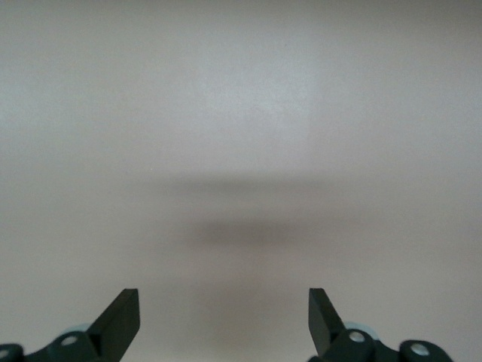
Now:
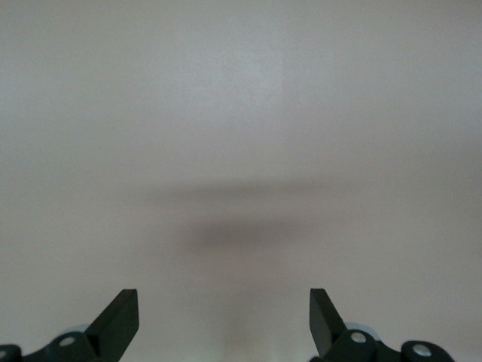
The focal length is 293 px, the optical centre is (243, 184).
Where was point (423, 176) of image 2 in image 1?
[453, 241]
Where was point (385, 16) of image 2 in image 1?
[421, 74]
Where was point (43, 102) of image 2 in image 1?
[56, 144]
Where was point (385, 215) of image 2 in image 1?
[410, 279]
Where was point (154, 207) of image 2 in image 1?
[165, 257]
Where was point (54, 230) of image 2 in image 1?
[58, 275]
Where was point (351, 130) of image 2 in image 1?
[378, 190]
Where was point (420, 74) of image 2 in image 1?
[455, 135]
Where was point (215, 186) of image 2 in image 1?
[230, 240]
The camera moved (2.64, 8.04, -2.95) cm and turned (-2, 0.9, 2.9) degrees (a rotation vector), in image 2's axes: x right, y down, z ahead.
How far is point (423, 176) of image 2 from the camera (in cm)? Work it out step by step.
In image 1: (453, 241)
Lens distortion: small
Without the rotation = (453, 241) rotated by (2, -0.9, -2.9) degrees = (447, 220)
Parallax in y = 220 - 176 = 44 px
Pixels from centre = 220 - 184 = 36 px
Depth = (focal length · move down - pixels from centre · move ahead) / parallax = (293 · 8.04 - 36 · (-2.95)) / 44 = (2355.72 - (-106.2)) / 44 = 2461.92 / 44 = 56.0 cm
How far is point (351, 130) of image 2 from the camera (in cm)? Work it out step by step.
In image 1: (378, 190)
Lens distortion: small
Without the rotation = (378, 190) rotated by (2, -0.9, -2.9) degrees = (372, 173)
Parallax in y = 173 - 130 = 43 px
Pixels from centre = 173 - 184 = -11 px
Depth = (focal length · move down - pixels from centre · move ahead) / parallax = (293 · 8.04 - (-11) · (-2.95)) / 43 = (2355.72 - 32.45) / 43 = 2323.27 / 43 = 54.0 cm
